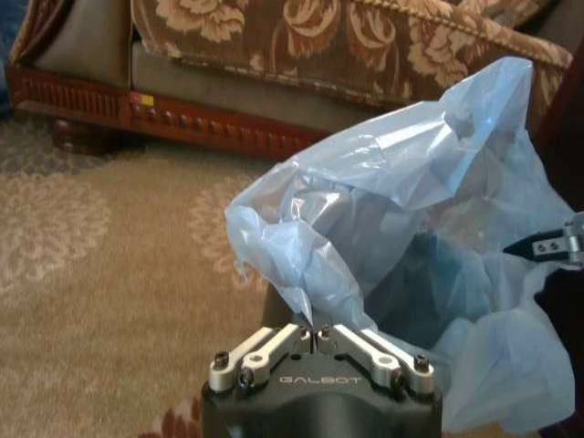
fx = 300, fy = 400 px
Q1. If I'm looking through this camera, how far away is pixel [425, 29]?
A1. Approx. 0.759 meters.

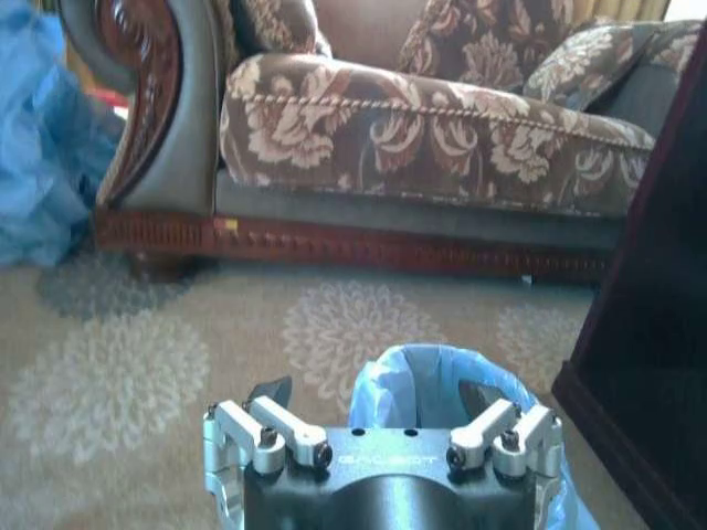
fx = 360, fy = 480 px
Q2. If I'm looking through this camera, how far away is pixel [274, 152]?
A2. Approx. 0.809 meters.

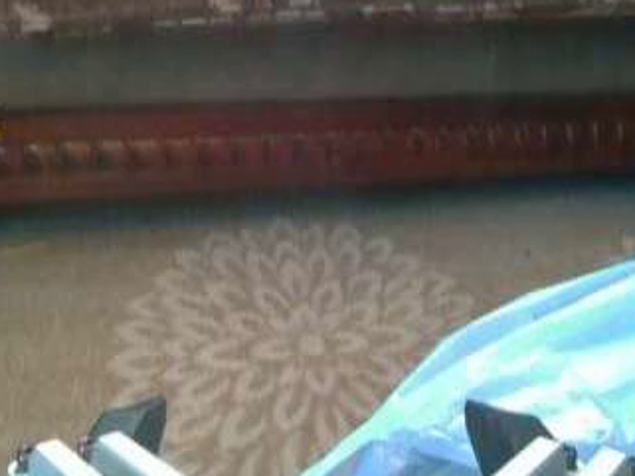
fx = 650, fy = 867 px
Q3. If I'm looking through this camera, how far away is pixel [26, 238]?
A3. Approx. 0.855 meters.

